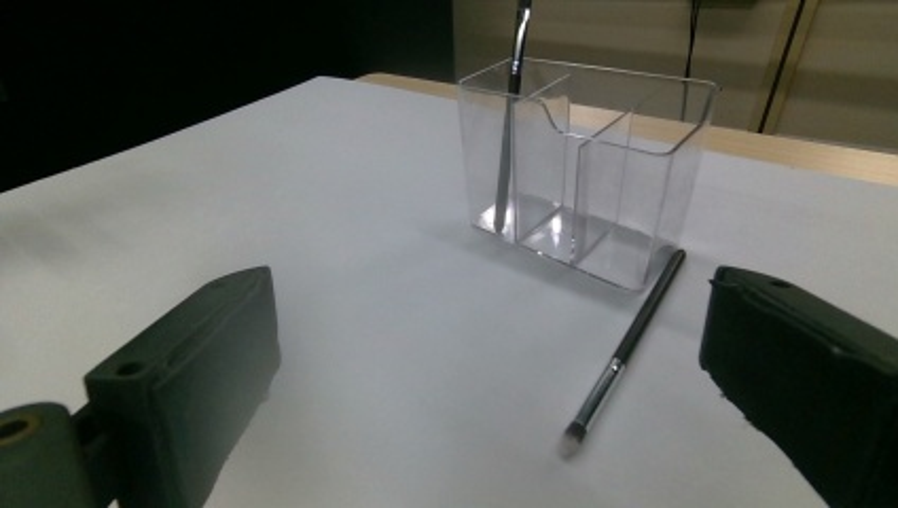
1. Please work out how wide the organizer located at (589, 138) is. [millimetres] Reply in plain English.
The width of the organizer located at (589, 138) is 130 millimetres.
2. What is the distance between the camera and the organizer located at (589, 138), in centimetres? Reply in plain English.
From the lens, the organizer located at (589, 138) is about 22.2 centimetres away.
